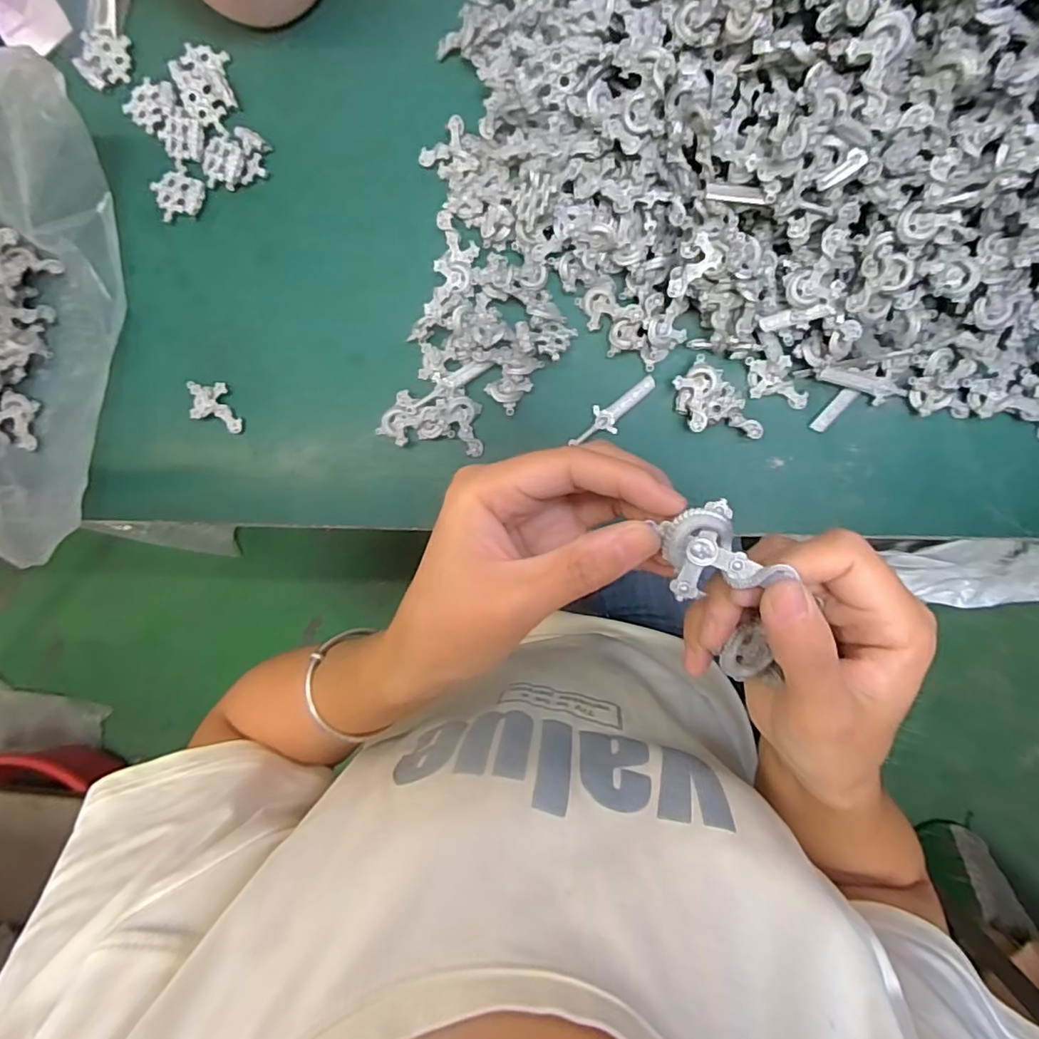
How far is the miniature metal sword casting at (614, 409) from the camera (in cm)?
40.8
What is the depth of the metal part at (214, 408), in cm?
43.5
